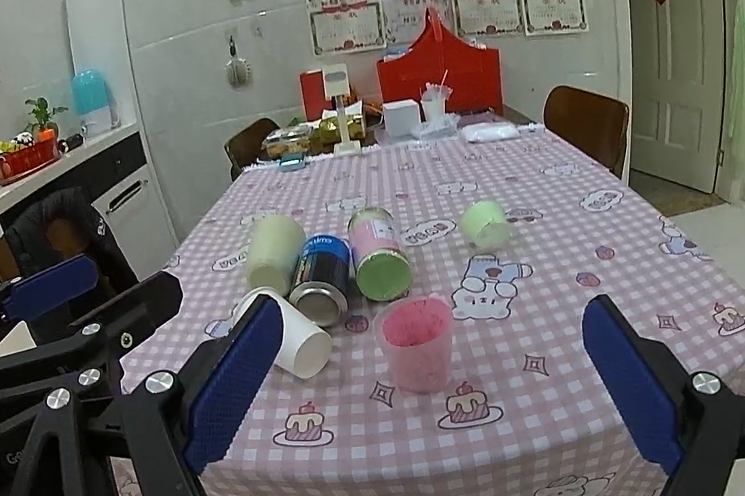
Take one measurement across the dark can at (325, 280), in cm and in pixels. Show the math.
Real size ≈ 5.9 cm
Edges: (294, 274), (347, 285)
Apparent size = √((347 - 294)² + (285 - 274)²) = 54 px
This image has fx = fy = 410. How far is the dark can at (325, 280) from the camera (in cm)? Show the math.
Distance from the camera = focal length · real size / apparent size = 410 · 5.9 / 54 = 44.8 cm
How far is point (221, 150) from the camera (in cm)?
153.2
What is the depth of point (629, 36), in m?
1.557
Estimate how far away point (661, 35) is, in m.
2.100
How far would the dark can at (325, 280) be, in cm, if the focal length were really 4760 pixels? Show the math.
Distance from the camera = focal length · real size / apparent size = 4760 · 5.9 / 54 = 520.1 cm
